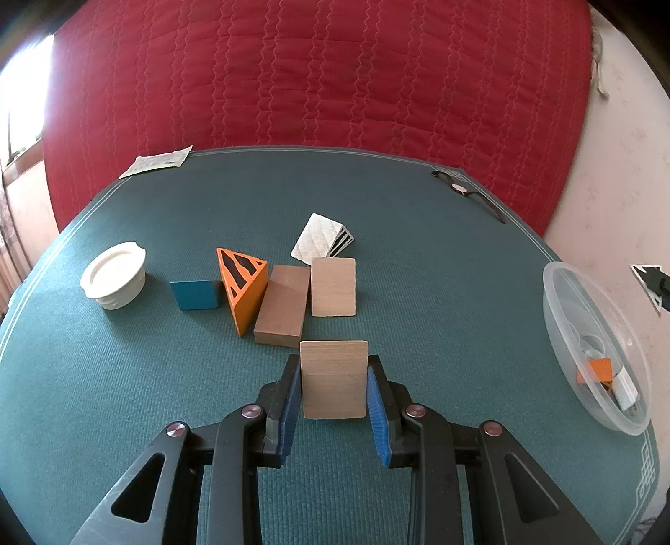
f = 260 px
Please determine how far apart the paper slip near 156,161 and the lighter wooden block near 334,286 are.
Options: 1885 millimeters | 236 millimeters | 942 millimeters | 471 millimeters
Answer: 471 millimeters
the small blue block near 196,294 or the pale wooden block near 334,379 nearer to camera
Options: the pale wooden block | the small blue block
Answer: the pale wooden block
What distance is the green worktop near 125,398 from the camera at?
Options: 184 millimeters | 104 millimeters
Answer: 104 millimeters
What's the z-distance of the paper slip near 156,161 from the camera?
Options: 225 millimeters | 362 millimeters | 140 millimeters
Answer: 362 millimeters
What is the distance between the camera and the wristwatch near 462,190?
Options: 395 millimeters | 195 millimeters | 799 millimeters | 1614 millimeters
Answer: 395 millimeters
Calculate the distance from the pale wooden block near 334,379 to the green worktop near 125,398.
Options: 278 millimeters | 186 millimeters | 83 millimeters | 124 millimeters
Answer: 124 millimeters
